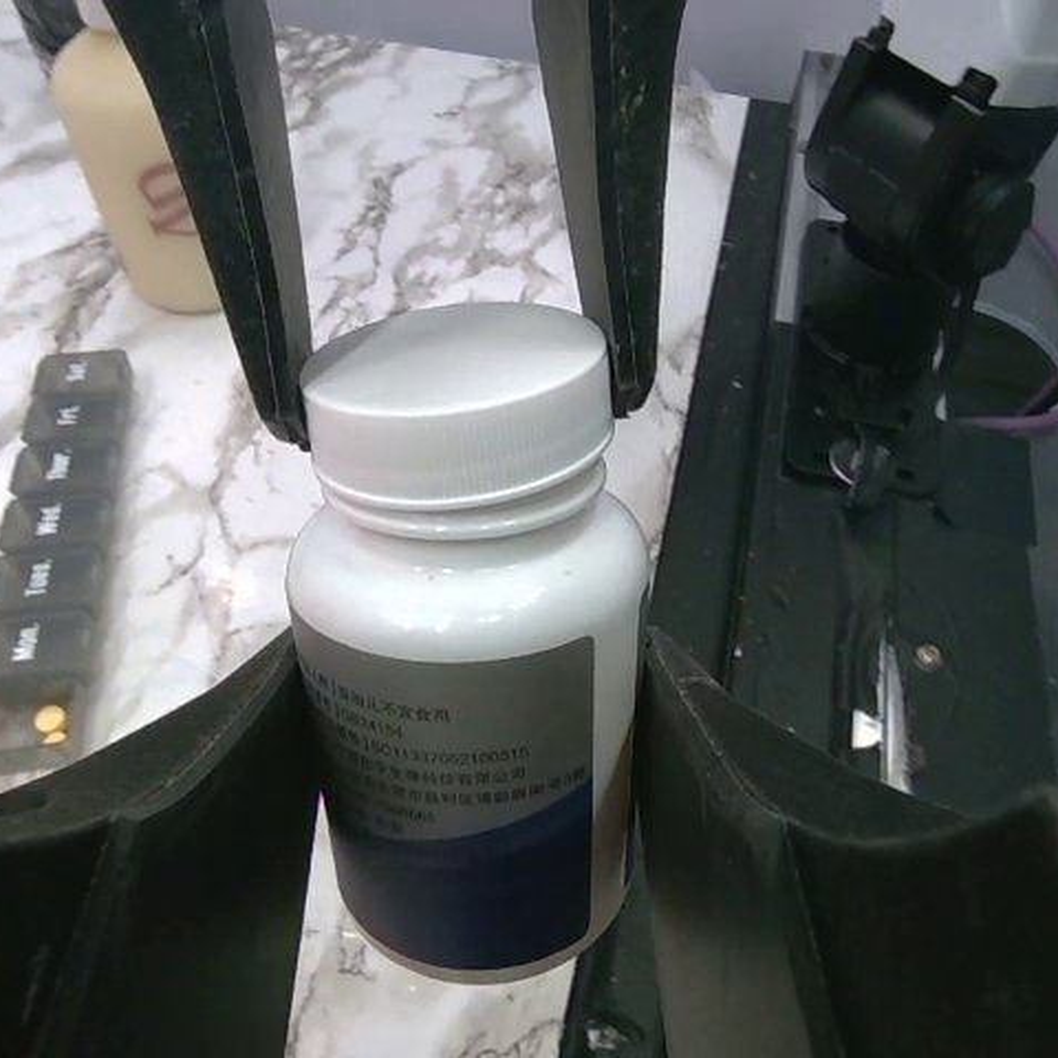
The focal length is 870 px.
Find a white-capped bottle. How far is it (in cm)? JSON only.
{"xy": [470, 640], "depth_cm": 10.0}
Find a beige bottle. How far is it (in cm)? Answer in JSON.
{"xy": [139, 186], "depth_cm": 38.9}
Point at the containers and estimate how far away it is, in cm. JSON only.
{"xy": [40, 516], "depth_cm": 34.5}
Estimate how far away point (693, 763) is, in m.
0.09
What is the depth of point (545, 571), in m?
0.10
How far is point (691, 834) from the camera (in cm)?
9.5
